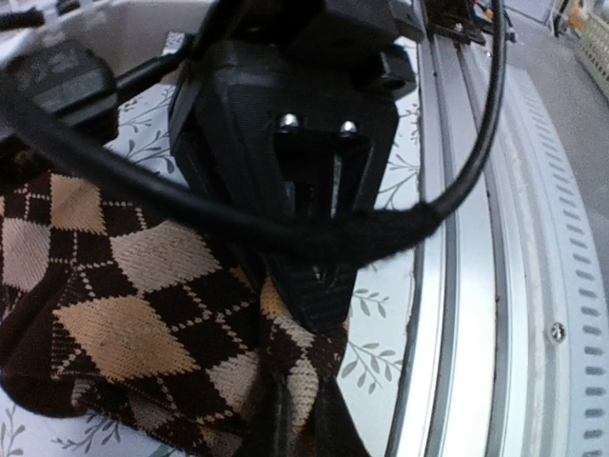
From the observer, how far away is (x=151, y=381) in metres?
0.091

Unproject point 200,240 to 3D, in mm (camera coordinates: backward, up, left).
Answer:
(-125, -7, 40)

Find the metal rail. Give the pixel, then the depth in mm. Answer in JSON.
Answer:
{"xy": [533, 238], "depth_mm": 148}

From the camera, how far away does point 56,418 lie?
0.287 ft

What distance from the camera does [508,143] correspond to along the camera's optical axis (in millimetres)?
190

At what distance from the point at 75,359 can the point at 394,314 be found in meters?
0.121

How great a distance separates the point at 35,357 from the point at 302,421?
91 mm

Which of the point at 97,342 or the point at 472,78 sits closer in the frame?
the point at 97,342

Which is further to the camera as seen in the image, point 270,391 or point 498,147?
point 498,147

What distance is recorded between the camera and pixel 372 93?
0.324ft

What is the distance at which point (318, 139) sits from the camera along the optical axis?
96mm

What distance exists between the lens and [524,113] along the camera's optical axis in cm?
21.5

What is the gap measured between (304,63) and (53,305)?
0.118 meters

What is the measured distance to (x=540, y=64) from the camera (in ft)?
0.954

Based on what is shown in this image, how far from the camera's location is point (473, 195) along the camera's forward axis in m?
0.162

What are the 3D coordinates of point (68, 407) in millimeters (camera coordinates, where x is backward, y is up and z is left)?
(-86, -68, 87)

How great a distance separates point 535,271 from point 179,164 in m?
0.175

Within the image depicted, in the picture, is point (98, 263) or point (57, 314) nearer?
point (57, 314)
